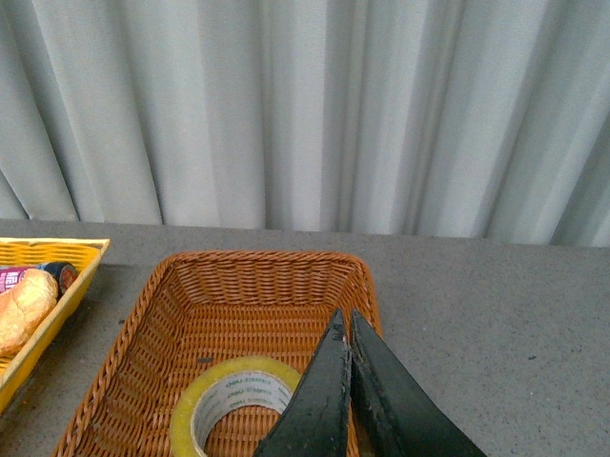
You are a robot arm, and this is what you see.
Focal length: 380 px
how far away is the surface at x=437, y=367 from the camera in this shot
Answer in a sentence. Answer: In this image, the depth of the surface at x=437, y=367 is roughly 401 millimetres.
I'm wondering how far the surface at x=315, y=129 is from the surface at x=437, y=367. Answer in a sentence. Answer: Going straight from the surface at x=437, y=367 to the surface at x=315, y=129 covers 343 millimetres.
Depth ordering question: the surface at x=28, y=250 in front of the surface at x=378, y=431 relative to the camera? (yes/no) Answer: No.
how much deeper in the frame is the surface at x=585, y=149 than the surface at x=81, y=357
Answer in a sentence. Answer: The front-to-back separation from the surface at x=81, y=357 back to the surface at x=585, y=149 is 121 millimetres.
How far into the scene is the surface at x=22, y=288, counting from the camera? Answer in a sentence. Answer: The distance between the lens and the surface at x=22, y=288 is 391 millimetres.
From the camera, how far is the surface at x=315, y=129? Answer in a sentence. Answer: In camera coordinates, the surface at x=315, y=129 has a depth of 535 millimetres.
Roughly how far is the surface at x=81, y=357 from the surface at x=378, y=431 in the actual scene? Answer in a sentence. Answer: As the crow flies, the surface at x=81, y=357 to the surface at x=378, y=431 is 436 millimetres.
